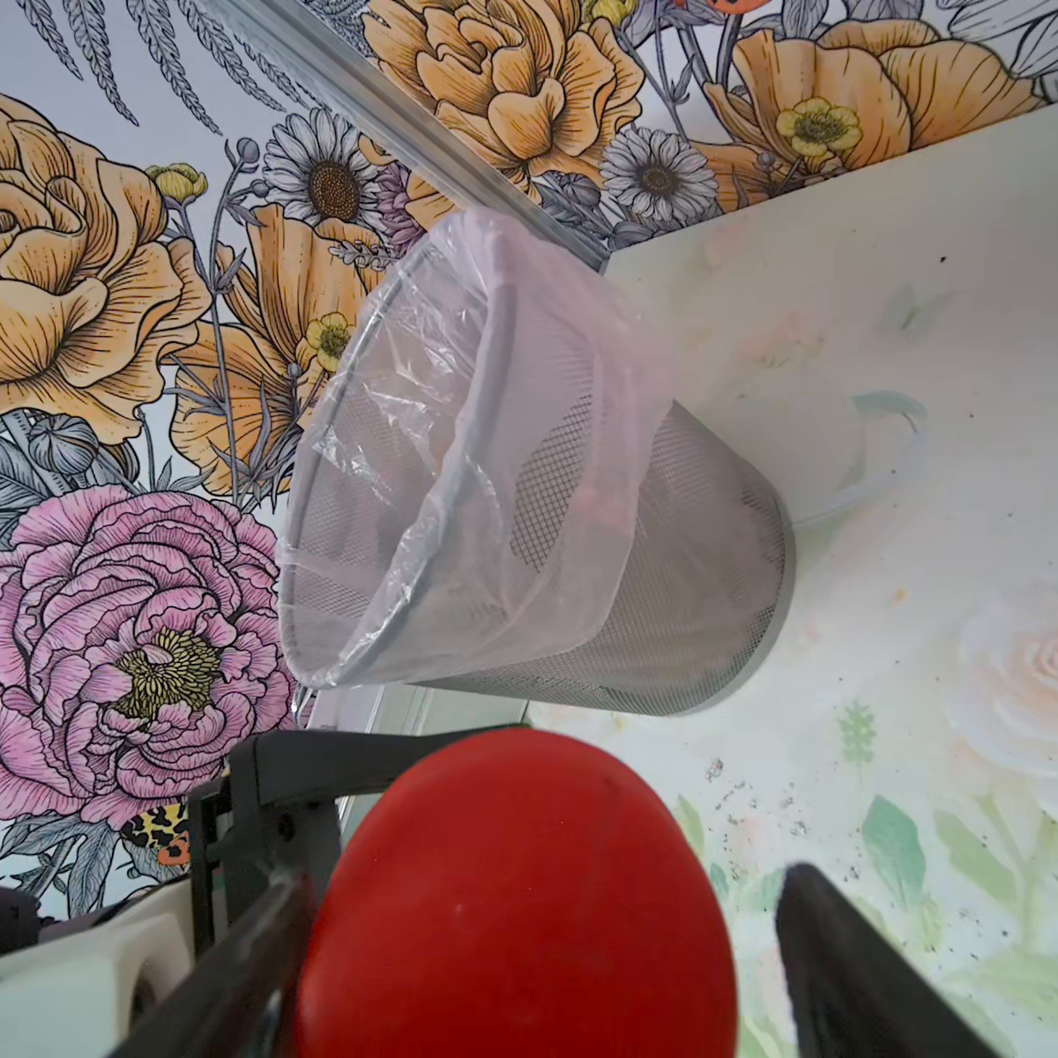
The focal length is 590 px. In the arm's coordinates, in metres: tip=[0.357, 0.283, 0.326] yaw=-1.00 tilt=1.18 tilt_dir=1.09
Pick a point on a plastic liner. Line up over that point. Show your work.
Plastic liner: pixel (540, 513)
Spot straight below the gripper: (550, 890)
Gap right in the picture: about -0.094 m
Gap up in the picture: about 0.135 m
Picture right, in the arm's axes = (cos(yaw), sin(yaw)) = (cos(-1.00), sin(-1.00)) = (0.540, -0.841)
Picture up, in the arm's axes = (-sin(yaw), cos(yaw)) = (0.841, 0.540)
Move = gap right * picture right + gap up * picture up = -0.094 * (0.540, -0.841) + 0.135 * (0.841, 0.540) = (0.063, 0.152) m
Goal = tip + move = (0.357, 0.283) + (0.063, 0.152) = (0.420, 0.435) m
Length of the move = sqrt(0.063^2 + 0.152^2) = 0.165 m
Lined up before the move (within 0.02 m)? 0.165 >= 0.02, so no
